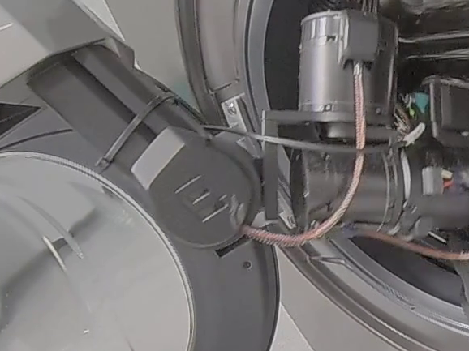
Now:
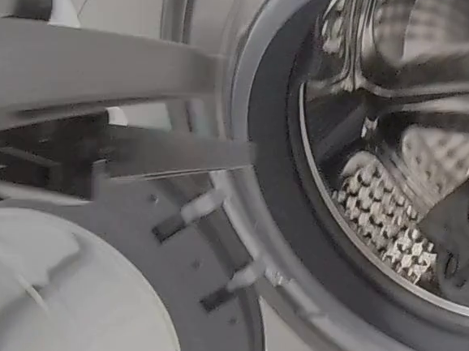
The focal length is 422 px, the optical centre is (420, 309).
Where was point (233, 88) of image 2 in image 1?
[249, 17]
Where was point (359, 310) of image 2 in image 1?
[377, 255]
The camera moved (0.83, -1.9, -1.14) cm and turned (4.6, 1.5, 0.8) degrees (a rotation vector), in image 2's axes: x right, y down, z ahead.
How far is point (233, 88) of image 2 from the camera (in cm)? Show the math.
Same point in image 1: (249, 17)
Lens distortion: too large to triangulate
Estimated depth ≈ 26.0 cm
